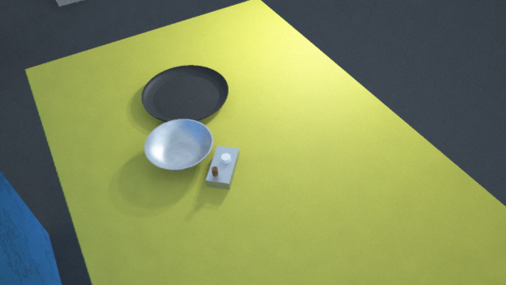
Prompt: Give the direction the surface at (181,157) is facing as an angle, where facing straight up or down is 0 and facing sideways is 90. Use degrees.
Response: 0

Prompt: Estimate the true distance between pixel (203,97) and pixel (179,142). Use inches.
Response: 7

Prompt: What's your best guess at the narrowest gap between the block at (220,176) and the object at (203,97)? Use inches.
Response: 4

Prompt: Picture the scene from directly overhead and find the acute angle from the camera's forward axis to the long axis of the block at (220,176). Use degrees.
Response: 12

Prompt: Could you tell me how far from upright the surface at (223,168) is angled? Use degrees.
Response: 90

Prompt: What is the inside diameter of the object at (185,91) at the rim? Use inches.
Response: 9

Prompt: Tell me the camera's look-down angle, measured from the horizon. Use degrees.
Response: 48

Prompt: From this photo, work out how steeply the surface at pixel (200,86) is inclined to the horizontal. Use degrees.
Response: 0

